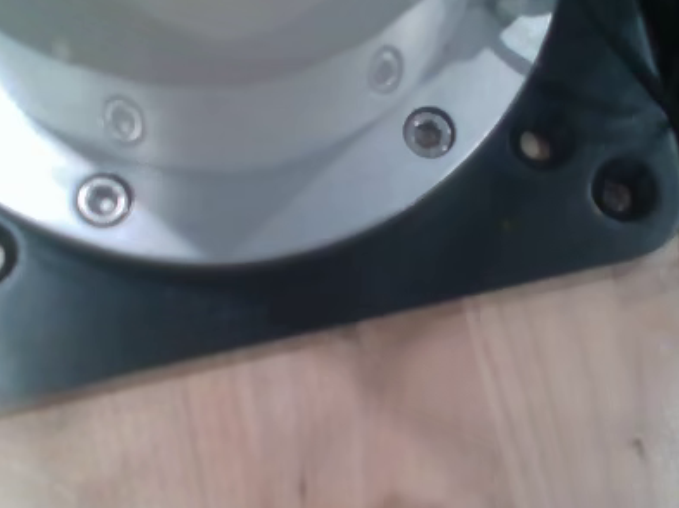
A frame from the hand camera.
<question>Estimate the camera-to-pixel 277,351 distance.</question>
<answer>18.4 cm</answer>
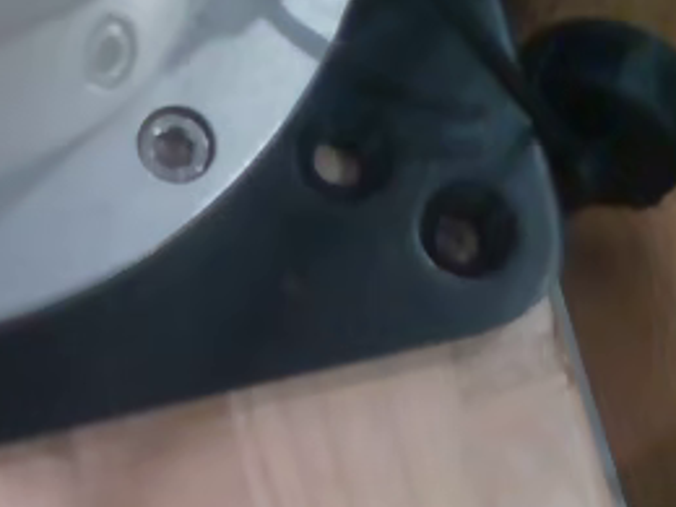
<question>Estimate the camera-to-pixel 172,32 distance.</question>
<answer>16.8 cm</answer>
